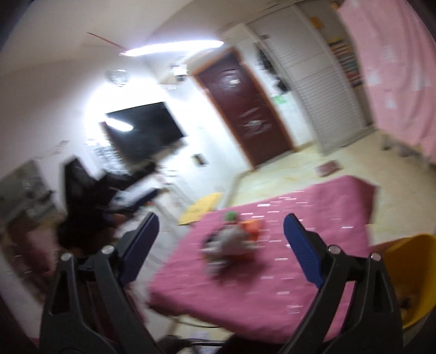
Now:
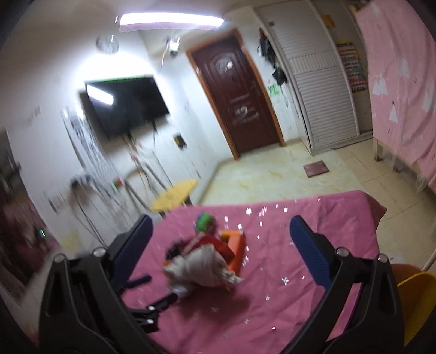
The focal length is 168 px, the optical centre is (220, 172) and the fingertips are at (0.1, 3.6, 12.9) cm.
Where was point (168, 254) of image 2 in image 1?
[203, 244]
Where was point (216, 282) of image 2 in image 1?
[242, 259]
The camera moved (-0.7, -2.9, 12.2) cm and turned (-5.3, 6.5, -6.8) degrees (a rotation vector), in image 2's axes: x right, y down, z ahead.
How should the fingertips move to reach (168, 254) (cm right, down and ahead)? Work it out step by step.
Same point in image 1: (203, 244)
Lens distortion: too large to triangulate
Depth ~ 31.5 cm
Right of the camera ~ -11.0 cm
Down from the camera ~ 17.5 cm
From the fingertips = (right, down, depth) - fingertips = (-11.0, 17.5, 31.5) - (0.1, 3.6, 12.9) = (-11.1, 13.9, 18.6) cm
Would the fingertips close on that exact spot? no
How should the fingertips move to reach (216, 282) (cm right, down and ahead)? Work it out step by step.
Same point in image 1: (242, 259)
Lens distortion: too large to triangulate
Depth ~ 21.1 cm
Right of the camera ~ -0.7 cm
Down from the camera ~ 16.4 cm
From the fingertips = (right, down, depth) - fingertips = (-0.7, 16.4, 21.1) - (0.1, 3.6, 12.9) = (-0.8, 12.8, 8.2) cm
Would the fingertips close on that exact spot? no
